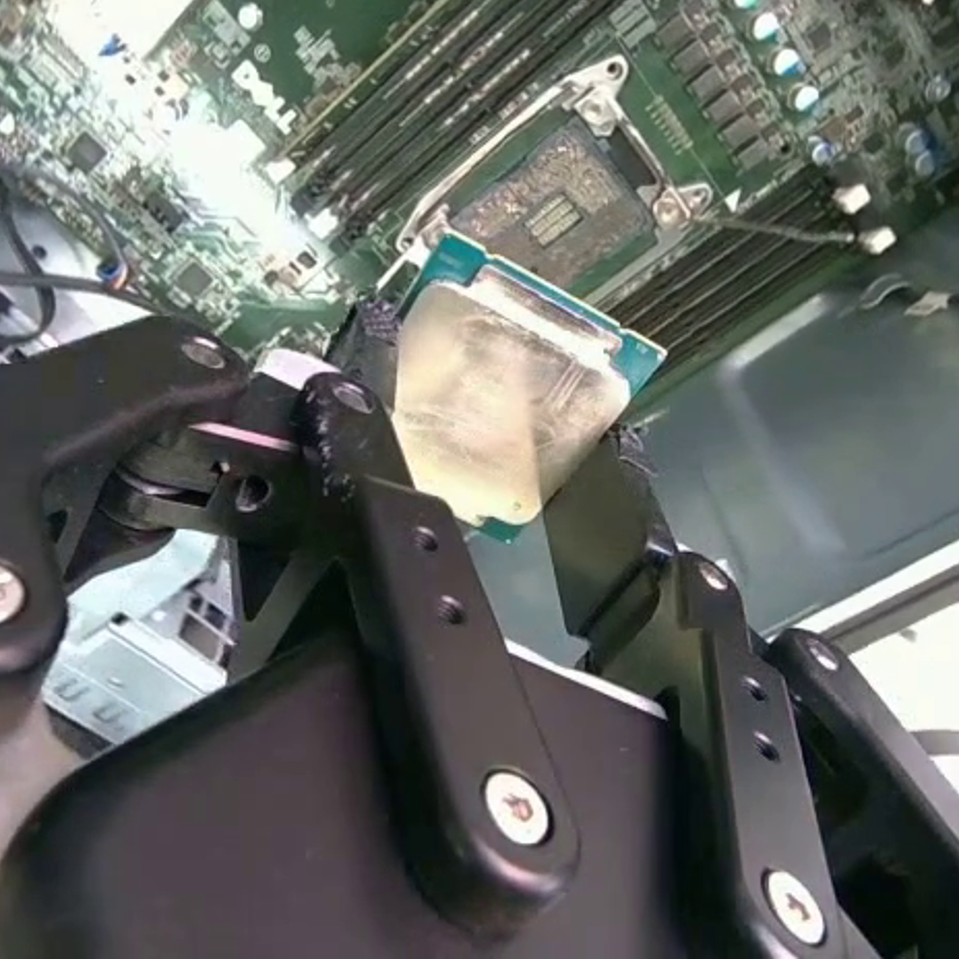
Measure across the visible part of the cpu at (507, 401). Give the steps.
Real size ≈ 4.1 cm
Edge pixels: (397, 338), (590, 449)
Size in the image = sqrt((590 - 397)^2 + (449 - 338)^2) = 223 px
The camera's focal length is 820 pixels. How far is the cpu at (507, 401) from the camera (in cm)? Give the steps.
Distance = focal length * real size / size in the image = 820 * 4.1 / 223 = 15.1 cm
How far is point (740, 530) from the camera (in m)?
0.269
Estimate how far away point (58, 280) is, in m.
0.308
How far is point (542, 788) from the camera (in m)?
0.065
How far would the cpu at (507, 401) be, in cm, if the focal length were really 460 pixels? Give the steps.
Distance = focal length * real size / size in the image = 460 * 4.1 / 223 = 8.5 cm
